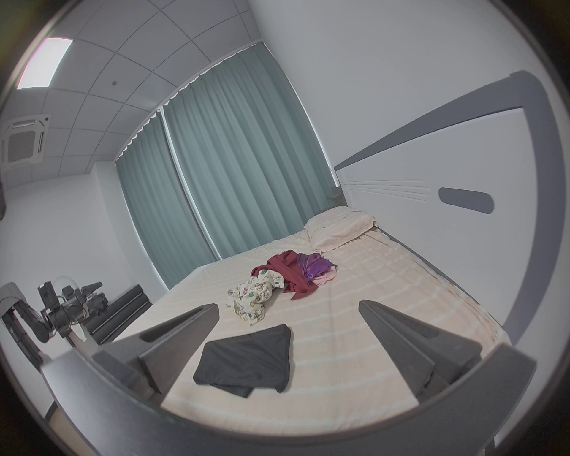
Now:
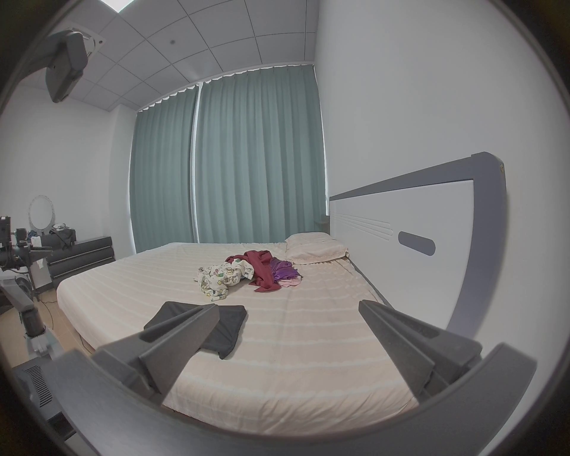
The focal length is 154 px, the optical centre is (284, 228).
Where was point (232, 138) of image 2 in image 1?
[213, 146]
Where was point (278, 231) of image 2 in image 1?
[294, 219]
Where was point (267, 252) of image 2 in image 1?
[290, 252]
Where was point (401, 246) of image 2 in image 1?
[445, 206]
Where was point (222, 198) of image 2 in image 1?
[227, 207]
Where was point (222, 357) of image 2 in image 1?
[279, 391]
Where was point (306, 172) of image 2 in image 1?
[300, 150]
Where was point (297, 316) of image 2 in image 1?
[345, 318]
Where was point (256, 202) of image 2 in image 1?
[261, 199]
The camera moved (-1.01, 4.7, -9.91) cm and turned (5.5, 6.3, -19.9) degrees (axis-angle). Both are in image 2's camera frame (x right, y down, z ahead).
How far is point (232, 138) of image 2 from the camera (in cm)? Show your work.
In image 1: (213, 146)
Lens distortion: too large to triangulate
Estimated depth ≈ 181.1 cm
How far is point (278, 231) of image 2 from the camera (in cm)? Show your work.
In image 1: (294, 219)
Lens distortion: small
Corrected for the turn = (294, 219) rotated by (-5.5, -6.3, 19.9) degrees = (277, 235)
Parallax in y = 235 - 231 = 4 px, too small to triangulate
Estimated depth ≈ 194.7 cm
